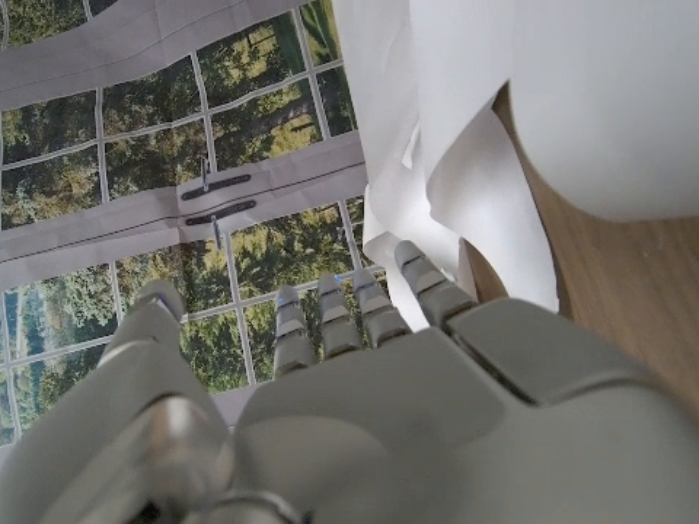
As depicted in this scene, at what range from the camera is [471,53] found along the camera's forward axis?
122mm

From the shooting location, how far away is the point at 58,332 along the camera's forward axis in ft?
1.520

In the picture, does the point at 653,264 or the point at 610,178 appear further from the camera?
the point at 653,264

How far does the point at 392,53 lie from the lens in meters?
0.255

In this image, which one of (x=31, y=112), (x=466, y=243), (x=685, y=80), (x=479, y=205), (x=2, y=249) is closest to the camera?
(x=685, y=80)

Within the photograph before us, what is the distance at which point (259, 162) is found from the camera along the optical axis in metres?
0.542

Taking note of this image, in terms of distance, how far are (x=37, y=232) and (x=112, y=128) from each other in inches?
8.47

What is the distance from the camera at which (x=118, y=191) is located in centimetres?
51.3

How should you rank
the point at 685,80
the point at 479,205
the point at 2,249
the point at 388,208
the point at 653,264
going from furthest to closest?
the point at 2,249
the point at 388,208
the point at 479,205
the point at 653,264
the point at 685,80

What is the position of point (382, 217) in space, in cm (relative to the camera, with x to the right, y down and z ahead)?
(3.5, -4.8, 39.7)

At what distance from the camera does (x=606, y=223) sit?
7.19 inches

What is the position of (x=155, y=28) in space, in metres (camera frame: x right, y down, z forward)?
(-0.376, -0.416, 0.583)

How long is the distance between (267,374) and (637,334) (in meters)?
0.423

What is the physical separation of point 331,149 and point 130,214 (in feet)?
1.174

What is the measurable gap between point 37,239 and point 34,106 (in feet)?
0.840

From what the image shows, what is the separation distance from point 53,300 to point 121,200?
191mm

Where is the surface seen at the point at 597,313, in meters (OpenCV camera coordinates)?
(0.136, 0.027, 0.206)

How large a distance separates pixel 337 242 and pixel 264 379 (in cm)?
22.9

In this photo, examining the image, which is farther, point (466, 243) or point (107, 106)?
point (107, 106)

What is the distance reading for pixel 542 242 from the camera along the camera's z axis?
231 millimetres

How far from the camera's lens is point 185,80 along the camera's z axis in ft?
1.881

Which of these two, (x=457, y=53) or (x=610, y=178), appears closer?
(x=610, y=178)

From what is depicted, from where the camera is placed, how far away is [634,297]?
178 mm
